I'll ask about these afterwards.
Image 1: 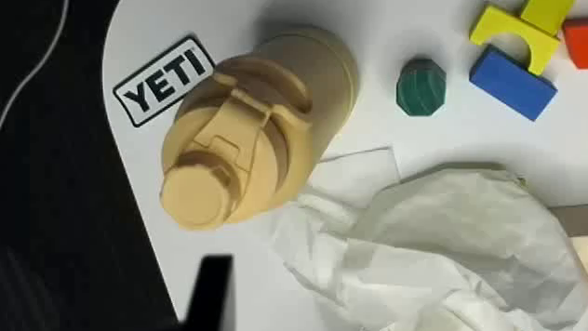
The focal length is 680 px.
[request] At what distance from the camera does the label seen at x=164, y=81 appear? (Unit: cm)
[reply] 64.5 cm
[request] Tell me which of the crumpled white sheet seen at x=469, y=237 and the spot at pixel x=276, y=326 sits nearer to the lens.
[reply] The crumpled white sheet seen at x=469, y=237
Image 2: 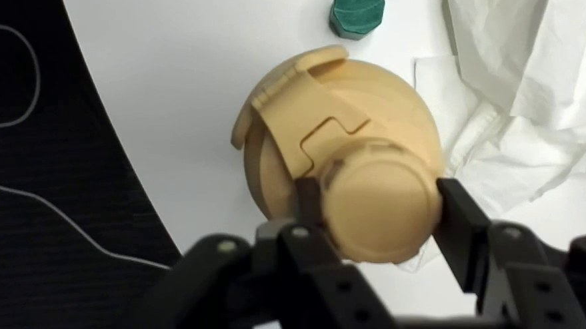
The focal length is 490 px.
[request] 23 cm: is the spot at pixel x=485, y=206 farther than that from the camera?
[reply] Yes
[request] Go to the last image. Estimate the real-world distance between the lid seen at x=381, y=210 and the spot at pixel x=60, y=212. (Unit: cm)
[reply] 131.7 cm
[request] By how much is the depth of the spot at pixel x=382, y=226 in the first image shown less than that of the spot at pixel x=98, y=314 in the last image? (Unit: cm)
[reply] 75.3 cm
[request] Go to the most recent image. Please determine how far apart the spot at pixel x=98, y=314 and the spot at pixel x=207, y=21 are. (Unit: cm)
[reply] 116.5 cm
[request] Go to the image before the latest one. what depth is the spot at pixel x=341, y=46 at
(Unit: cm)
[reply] 56.8 cm
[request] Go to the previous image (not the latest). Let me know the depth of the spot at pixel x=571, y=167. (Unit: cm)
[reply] 58.7 cm
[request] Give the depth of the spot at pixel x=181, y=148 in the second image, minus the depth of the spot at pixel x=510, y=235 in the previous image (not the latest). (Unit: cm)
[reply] -11.8 cm
